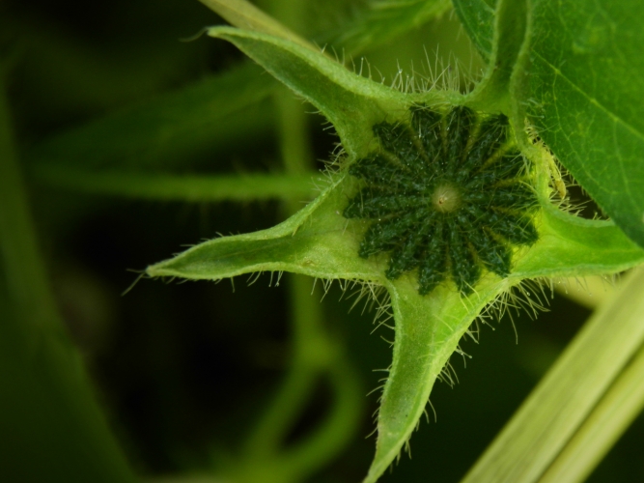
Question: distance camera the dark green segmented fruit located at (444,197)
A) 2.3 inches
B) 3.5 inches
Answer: A)

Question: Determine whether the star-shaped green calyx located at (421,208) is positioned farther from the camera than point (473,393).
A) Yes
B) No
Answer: B)

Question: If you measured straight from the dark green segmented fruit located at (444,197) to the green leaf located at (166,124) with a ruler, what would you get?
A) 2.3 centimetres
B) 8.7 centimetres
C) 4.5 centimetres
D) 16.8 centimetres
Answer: A)

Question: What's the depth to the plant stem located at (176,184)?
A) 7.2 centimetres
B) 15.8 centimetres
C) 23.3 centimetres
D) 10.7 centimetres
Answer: A)

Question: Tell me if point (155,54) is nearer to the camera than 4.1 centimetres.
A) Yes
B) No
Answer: B)

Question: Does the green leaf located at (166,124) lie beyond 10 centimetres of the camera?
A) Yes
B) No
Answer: B)

